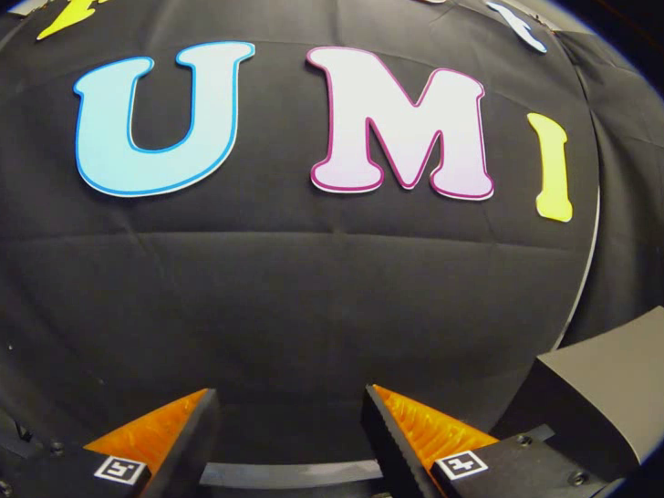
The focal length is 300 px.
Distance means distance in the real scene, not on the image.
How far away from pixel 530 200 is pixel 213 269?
2.195 ft

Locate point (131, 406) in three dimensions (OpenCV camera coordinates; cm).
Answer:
(-41.1, 37.1, 43.4)

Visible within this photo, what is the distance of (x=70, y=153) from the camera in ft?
1.085

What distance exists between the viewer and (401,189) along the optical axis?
0.480 metres

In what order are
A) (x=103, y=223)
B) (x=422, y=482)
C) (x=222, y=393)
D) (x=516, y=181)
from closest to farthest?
(x=422, y=482), (x=103, y=223), (x=222, y=393), (x=516, y=181)

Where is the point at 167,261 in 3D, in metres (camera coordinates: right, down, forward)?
(-0.247, 0.016, 0.403)

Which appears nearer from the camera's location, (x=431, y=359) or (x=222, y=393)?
(x=222, y=393)

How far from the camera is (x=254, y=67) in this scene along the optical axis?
1.275 ft

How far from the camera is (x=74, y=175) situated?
0.340 meters

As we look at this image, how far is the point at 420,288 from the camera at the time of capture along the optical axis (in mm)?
513

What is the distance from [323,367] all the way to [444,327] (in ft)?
0.831

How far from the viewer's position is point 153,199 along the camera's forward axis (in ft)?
1.258

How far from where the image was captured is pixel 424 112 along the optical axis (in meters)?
0.469

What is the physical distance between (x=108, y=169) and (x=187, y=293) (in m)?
0.268

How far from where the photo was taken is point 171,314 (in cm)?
41.8

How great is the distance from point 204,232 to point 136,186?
5.49 inches

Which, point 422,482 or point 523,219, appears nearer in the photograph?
point 422,482
